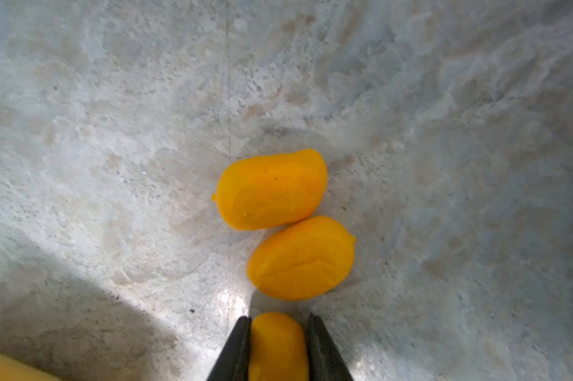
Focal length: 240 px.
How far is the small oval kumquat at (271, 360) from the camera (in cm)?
7.9
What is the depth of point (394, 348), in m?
0.093
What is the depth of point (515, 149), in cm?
8.2
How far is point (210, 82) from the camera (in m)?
0.095
